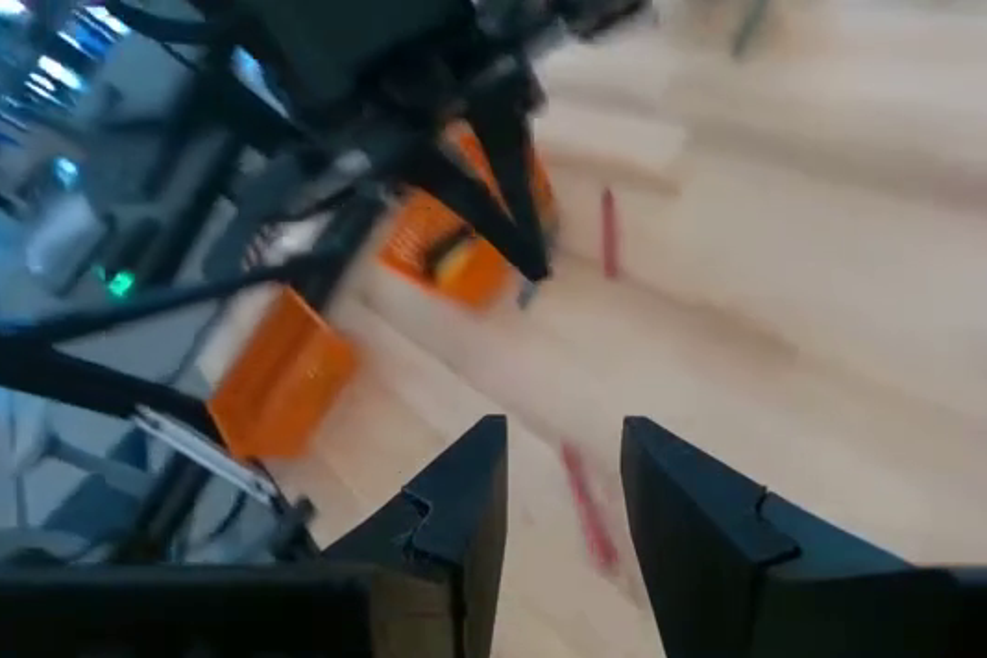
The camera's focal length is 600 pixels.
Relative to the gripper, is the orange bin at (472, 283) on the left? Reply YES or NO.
YES.
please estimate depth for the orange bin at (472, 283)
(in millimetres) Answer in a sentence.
Measured from the camera, the orange bin at (472, 283) is 508 millimeters away.
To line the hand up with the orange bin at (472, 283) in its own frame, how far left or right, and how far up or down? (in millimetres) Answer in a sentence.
Move the gripper 49 millimeters to the left and 80 millimeters down.
